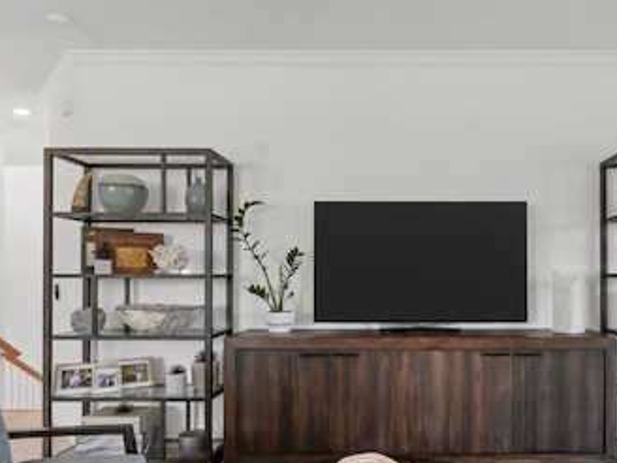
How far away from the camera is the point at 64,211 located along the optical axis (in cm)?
365

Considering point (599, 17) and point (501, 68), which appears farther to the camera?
point (501, 68)

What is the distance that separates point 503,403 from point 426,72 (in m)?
2.27

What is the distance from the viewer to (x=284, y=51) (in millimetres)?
3671

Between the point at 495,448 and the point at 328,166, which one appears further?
the point at 328,166

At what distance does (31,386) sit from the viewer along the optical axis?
5235 mm

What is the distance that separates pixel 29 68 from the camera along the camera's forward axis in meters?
4.25

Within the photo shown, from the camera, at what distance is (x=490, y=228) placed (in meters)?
3.18

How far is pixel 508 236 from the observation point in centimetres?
315

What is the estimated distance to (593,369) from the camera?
2692mm

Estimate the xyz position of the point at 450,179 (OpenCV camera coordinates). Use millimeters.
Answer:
(999, -354, 3471)

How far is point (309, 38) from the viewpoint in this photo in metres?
3.46

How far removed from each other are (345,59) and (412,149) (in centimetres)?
76

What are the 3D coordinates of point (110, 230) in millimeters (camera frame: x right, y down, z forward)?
(-1215, 15, 3584)

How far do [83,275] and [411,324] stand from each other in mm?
2038

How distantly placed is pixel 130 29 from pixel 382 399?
2730 millimetres

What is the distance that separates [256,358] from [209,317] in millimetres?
397

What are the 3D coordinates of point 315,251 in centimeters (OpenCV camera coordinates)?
(7, 14, 336)

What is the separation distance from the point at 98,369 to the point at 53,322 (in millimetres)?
557

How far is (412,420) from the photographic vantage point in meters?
2.84

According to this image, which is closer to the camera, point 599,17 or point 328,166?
point 599,17
